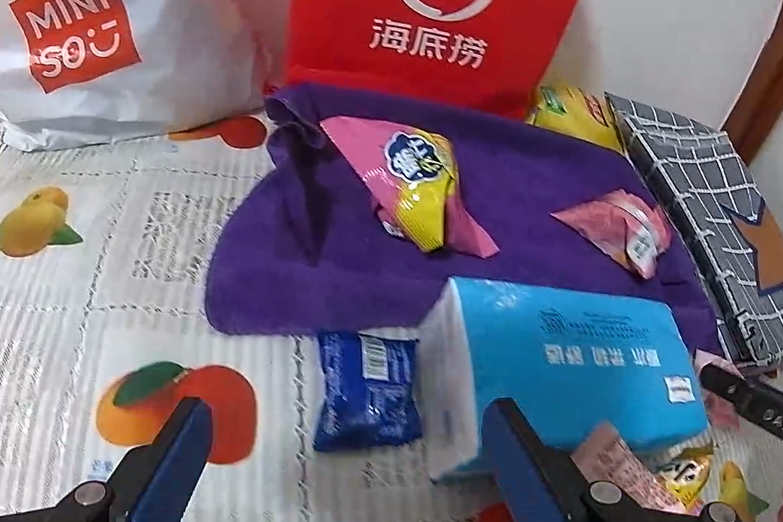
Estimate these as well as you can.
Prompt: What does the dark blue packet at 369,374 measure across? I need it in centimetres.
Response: 4.3 cm

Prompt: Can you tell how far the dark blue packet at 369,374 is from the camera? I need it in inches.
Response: 8.3 in

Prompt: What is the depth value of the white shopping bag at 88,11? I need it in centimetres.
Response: 21.8 cm

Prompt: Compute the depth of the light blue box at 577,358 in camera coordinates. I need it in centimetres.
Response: 18.2 cm

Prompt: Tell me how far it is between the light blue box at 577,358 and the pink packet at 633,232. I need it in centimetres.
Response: 17.2 cm

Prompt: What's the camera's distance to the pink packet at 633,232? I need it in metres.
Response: 0.287 m

